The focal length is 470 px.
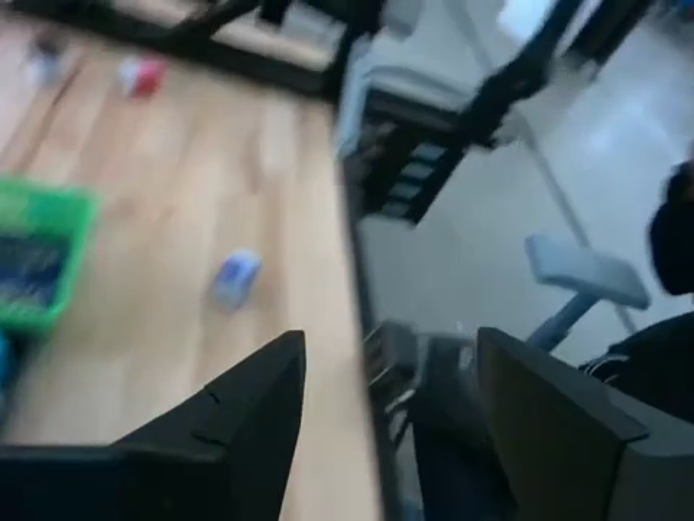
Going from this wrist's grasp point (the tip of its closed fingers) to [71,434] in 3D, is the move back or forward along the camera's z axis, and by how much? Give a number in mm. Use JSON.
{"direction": "forward", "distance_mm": 191}

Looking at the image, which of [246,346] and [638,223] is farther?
[638,223]

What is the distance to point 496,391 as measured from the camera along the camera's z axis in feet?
0.305

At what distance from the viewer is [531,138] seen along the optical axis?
9.696ft

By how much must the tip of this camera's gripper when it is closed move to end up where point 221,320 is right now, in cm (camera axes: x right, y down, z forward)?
(-11.6, 3.0, 28.3)

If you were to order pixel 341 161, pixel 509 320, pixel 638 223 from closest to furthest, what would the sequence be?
1. pixel 341 161
2. pixel 509 320
3. pixel 638 223

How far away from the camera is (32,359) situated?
0.320 metres

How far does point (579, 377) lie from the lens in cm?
7.8

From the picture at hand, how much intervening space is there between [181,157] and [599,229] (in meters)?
2.562

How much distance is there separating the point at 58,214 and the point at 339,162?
1.084 feet

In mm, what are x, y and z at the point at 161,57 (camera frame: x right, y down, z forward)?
(-239, -261, 602)

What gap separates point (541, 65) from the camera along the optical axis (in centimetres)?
65.6

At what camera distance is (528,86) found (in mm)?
669

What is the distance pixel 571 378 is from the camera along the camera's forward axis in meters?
0.078

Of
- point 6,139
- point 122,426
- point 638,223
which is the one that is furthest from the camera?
point 638,223

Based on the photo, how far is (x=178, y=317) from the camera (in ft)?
1.247

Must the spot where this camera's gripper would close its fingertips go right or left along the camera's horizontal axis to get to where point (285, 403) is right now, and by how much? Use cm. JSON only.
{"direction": "left", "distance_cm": 2.2}

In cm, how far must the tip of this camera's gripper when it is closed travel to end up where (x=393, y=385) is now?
26.7

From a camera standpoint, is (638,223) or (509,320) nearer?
(509,320)

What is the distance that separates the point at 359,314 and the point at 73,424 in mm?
246

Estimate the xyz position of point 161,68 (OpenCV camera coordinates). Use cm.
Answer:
(-23.4, -24.1, 59.1)

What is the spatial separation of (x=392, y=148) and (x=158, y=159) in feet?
1.193

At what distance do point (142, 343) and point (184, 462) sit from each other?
0.340 meters

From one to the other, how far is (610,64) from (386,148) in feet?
16.586

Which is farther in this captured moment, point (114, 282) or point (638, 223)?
point (638, 223)

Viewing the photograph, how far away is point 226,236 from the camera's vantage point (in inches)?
17.80

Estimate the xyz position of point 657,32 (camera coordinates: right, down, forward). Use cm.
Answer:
(346.6, -254.6, 517.0)
